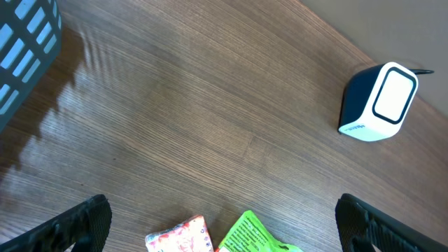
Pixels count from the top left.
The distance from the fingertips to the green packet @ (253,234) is 24.9cm.
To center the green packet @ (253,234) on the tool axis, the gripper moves 3.9cm right and 19.9cm down.
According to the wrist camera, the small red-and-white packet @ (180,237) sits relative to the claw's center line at 16.4cm down.
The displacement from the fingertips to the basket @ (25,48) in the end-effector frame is 19.6cm left, 4.4cm up and 16.1cm forward.
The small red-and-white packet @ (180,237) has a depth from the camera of 26.7cm.
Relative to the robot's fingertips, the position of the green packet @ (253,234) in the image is lower.
